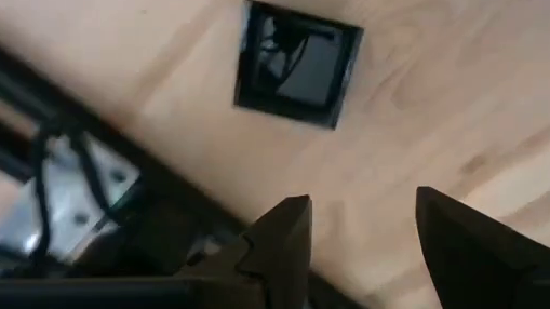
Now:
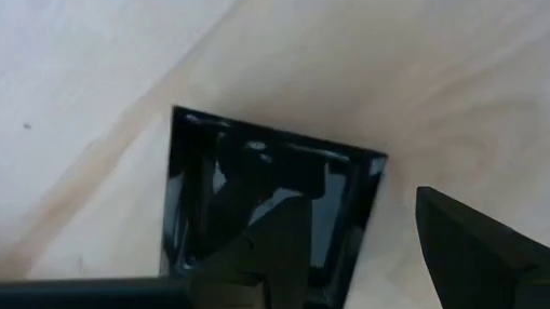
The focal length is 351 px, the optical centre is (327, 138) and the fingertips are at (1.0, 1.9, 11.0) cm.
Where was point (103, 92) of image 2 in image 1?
out of view
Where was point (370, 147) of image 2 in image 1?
[355, 25]
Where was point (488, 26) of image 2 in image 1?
out of view
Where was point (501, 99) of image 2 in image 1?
[429, 0]
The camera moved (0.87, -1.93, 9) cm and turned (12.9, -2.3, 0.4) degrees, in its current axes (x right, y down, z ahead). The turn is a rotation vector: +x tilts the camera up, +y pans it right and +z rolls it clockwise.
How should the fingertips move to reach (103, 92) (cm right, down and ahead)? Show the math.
Same point in image 1: out of view, so can't triangulate
Depth by eye ≈ 11.8 cm
Right of the camera = (x - centre x) * depth / focal length = (103 - 327) * 11.8 / 351 = -7.5 cm
Down from the camera = (y - centre y) * depth / focal length = (92 - 138) * 11.8 / 351 = -1.5 cm
From the fingertips = (right, down, depth) - fingertips = (-7.5, -1.5, 11.8) - (1.0, 1.9, 11.0) = (-8.5, -3.4, 0.8) cm
Between the fingers? no
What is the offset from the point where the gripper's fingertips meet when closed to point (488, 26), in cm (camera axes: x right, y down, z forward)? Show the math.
Same point in image 1: out of view, so can't triangulate
Depth by eye ≈ 10.1 cm
Right of the camera = (x - centre x) * depth / focal length = (488 - 327) * 10.1 / 351 = 4.6 cm
Down from the camera = (y - centre y) * depth / focal length = (26 - 138) * 10.1 / 351 = -3.2 cm
From the fingertips = (right, down, depth) - fingertips = (4.6, -3.2, 10.1) - (1.0, 1.9, 11.0) = (3.6, -5.1, -0.9) cm
Between the fingers? no
